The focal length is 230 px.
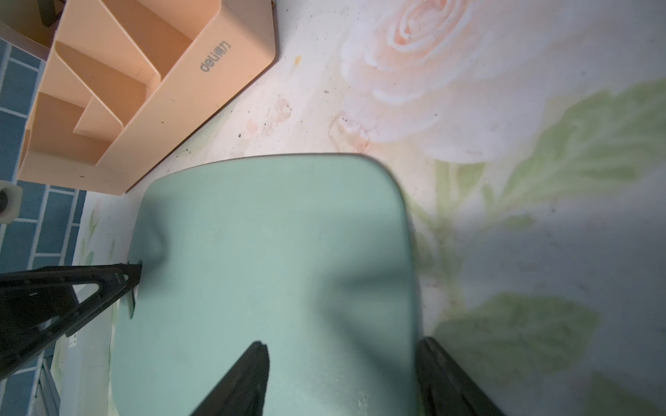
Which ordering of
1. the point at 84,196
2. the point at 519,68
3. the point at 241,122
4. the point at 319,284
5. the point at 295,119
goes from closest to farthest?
the point at 519,68
the point at 319,284
the point at 295,119
the point at 241,122
the point at 84,196

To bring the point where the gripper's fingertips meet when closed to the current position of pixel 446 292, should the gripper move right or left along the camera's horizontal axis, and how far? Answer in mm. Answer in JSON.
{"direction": "right", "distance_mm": 41}

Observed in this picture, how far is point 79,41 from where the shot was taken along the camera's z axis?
226mm

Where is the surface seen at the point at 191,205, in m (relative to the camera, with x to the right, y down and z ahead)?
(-0.132, -0.005, 0.218)

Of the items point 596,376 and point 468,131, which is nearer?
point 596,376

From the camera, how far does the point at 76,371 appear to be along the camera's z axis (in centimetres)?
31.5

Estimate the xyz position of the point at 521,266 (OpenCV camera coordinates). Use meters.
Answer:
(0.068, 0.018, 0.084)

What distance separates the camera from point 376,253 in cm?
11.2

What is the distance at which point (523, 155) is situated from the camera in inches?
3.47

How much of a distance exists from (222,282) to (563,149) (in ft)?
0.656

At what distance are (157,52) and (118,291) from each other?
0.199 meters

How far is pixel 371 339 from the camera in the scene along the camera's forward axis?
0.106 metres

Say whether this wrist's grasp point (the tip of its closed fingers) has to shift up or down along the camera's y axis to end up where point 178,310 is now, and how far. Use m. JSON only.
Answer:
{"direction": "down", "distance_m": 0.029}

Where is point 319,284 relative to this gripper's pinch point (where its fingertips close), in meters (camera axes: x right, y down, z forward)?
(-0.012, -0.014, 0.032)

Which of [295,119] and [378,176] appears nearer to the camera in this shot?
[378,176]

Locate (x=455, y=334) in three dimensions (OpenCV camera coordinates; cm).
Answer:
(4.8, 4.5, 9.1)

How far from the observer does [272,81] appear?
0.586 ft

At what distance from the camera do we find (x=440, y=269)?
9.7cm

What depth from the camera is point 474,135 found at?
9.8cm

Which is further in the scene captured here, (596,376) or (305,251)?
(305,251)

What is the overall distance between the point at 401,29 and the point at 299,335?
163 mm

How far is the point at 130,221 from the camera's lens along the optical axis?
0.317m

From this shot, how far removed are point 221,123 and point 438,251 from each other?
0.207 m

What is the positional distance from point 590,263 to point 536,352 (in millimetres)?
32

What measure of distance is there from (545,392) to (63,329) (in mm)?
307

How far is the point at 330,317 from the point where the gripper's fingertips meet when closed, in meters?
0.026

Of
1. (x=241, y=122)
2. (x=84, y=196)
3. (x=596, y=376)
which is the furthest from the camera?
(x=84, y=196)
